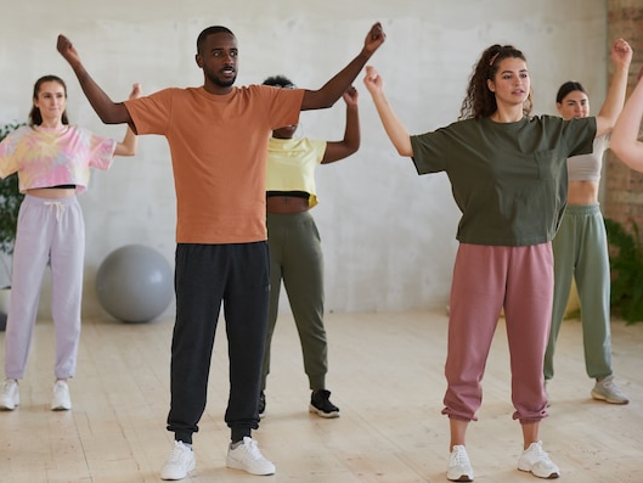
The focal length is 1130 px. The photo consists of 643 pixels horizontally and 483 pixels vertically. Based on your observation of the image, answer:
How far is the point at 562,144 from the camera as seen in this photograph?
4034 millimetres

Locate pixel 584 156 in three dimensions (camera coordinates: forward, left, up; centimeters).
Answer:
(539, -125, 40)

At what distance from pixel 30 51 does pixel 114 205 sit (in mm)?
1244

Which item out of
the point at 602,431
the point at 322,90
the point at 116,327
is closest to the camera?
the point at 322,90

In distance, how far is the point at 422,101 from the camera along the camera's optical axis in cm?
875

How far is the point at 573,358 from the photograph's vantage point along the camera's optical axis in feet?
21.8

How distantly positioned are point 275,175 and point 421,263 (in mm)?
4147

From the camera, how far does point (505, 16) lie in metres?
8.86

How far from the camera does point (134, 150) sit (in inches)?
218

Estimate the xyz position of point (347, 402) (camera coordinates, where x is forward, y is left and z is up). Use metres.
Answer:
(5.44, -0.12, -0.77)

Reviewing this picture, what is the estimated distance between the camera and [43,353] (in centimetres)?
681

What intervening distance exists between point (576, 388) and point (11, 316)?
282cm

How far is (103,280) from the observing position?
7827 millimetres

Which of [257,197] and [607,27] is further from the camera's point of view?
[607,27]

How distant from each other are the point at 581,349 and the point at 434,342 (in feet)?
3.11

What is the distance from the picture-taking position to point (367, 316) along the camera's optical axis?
852 cm

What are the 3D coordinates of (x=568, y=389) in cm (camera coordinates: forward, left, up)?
(573, -124, -75)

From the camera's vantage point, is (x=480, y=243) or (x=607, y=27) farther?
(x=607, y=27)

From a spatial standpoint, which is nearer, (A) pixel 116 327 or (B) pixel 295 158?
(B) pixel 295 158

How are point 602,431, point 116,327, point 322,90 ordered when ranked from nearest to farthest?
point 322,90 → point 602,431 → point 116,327

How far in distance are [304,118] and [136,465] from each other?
184 inches

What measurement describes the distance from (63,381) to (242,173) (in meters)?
1.88

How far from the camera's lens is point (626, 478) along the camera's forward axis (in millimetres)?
4149
